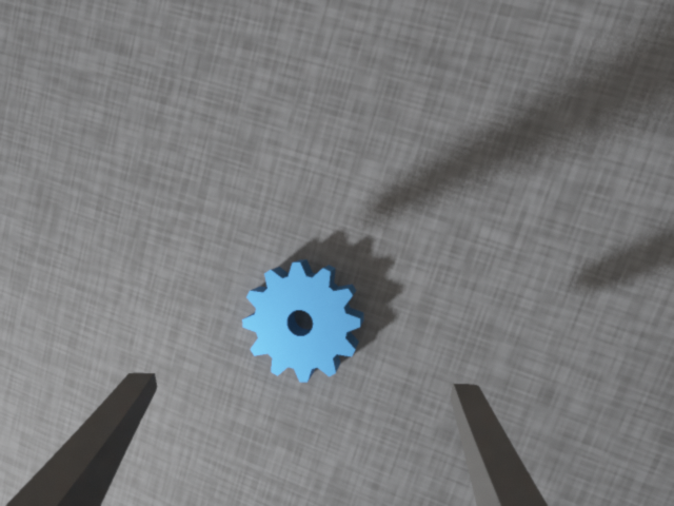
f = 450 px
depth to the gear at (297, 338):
15.6 centimeters
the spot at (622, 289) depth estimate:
14.4 centimeters
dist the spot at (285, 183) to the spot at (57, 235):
9.9 centimeters
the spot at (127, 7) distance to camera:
16.6 centimeters
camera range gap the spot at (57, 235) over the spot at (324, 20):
2.8 centimeters
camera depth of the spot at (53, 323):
18.5 centimeters
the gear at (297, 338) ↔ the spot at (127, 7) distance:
13.7 centimeters
